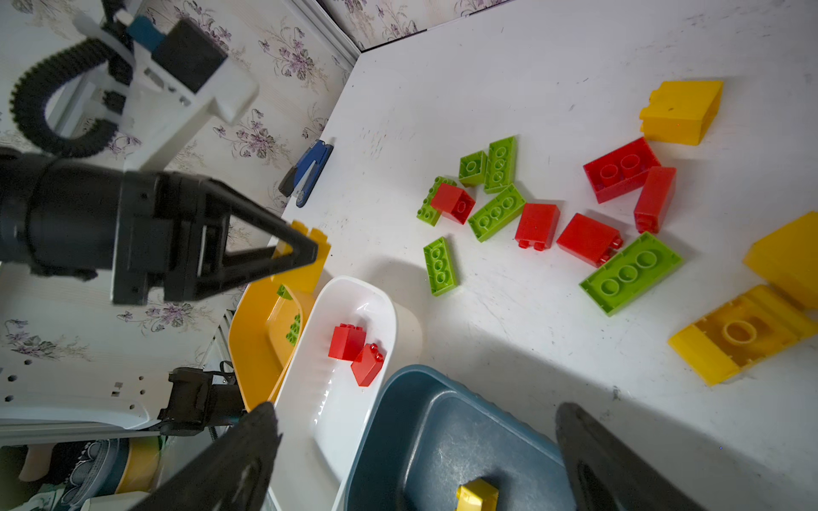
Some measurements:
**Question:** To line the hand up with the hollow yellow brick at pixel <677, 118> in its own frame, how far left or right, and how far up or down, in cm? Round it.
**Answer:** The in-plane displacement from the gripper axis to the hollow yellow brick at pixel <677, 118> amounts to 21 centimeters right and 7 centimeters up.

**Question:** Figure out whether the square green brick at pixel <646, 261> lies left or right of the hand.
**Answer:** It's right for the square green brick at pixel <646, 261>.

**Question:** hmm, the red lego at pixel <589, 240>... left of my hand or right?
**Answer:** I'd say right.

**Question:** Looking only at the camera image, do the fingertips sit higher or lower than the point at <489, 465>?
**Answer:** In the camera image, the fingertips appear higher than the point at <489, 465>.

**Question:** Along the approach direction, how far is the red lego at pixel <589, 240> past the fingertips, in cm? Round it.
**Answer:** Approx. 16 centimeters.

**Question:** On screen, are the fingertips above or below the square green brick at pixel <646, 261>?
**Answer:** In the picture, the fingertips are below the square green brick at pixel <646, 261>.

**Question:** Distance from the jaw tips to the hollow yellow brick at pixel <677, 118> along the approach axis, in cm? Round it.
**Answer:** 18 centimeters in the pointing direction.

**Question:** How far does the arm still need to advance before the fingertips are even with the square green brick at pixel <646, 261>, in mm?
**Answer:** Close to 134 millimeters.

